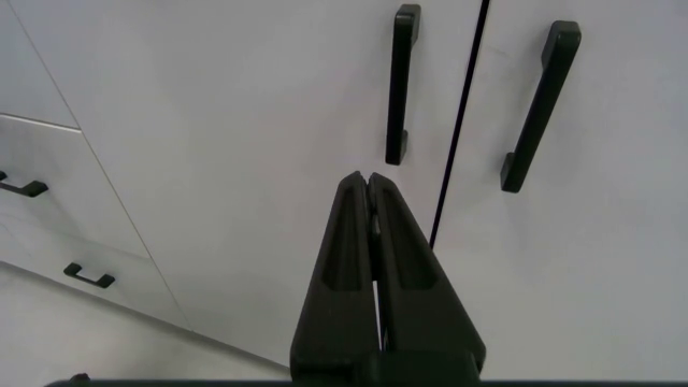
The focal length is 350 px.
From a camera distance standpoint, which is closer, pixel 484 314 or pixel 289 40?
pixel 289 40

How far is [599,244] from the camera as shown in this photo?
0.796ft

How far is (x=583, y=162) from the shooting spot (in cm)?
20.5

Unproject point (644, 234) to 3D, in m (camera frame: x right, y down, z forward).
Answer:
(0.199, 0.026, 0.227)

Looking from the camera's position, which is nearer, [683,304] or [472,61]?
[472,61]

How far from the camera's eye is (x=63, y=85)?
0.30 m

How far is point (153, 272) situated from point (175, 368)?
0.932 feet

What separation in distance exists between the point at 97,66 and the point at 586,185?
361mm

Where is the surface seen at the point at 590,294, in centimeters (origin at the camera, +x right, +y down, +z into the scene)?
(20.0, 7.9, 27.7)

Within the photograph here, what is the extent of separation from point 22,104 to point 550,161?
473 millimetres

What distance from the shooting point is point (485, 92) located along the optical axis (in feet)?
0.65

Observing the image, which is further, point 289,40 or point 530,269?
point 530,269

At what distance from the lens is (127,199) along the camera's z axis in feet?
1.35

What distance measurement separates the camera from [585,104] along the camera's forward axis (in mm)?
182

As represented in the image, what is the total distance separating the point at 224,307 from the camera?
0.54m

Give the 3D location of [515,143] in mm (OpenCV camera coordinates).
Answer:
(105, -31, 209)

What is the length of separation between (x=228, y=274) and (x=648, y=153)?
43.3 cm

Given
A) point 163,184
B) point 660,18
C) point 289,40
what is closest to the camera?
point 660,18

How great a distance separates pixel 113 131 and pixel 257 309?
0.974ft

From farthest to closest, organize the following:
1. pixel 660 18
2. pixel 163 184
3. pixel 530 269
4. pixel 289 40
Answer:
pixel 163 184 > pixel 530 269 > pixel 289 40 > pixel 660 18

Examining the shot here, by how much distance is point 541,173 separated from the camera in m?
0.22

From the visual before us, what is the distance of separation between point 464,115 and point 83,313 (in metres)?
0.94

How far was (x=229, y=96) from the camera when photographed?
25.4cm
